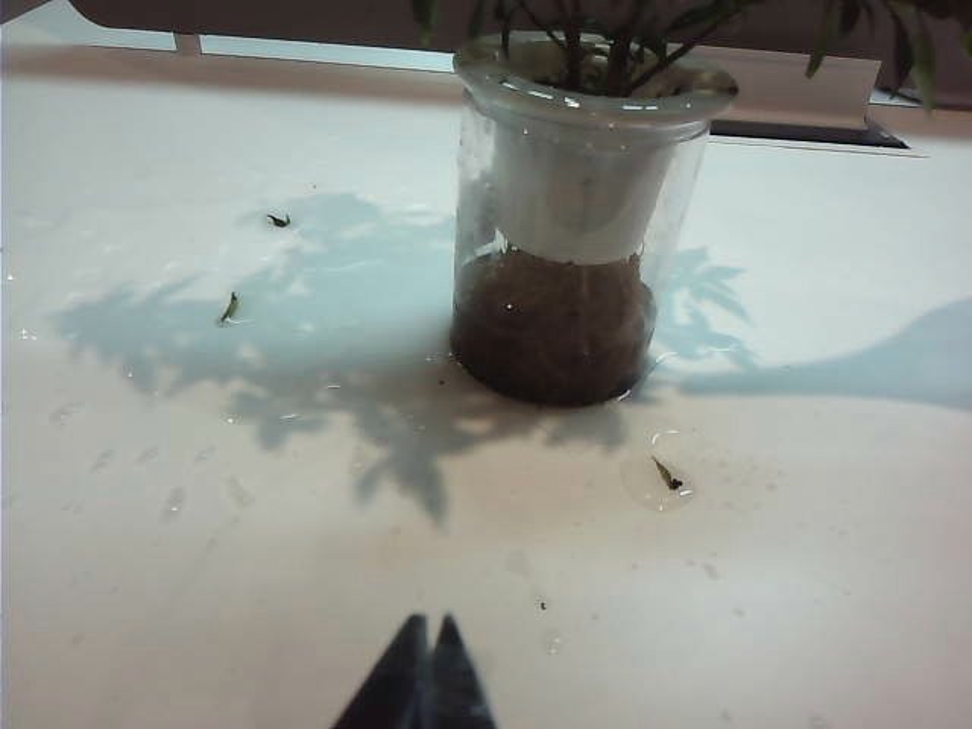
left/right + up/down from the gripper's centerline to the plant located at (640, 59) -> Right by 0.064 m, up by 0.052 m.
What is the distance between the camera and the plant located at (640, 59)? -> 0.278 m.
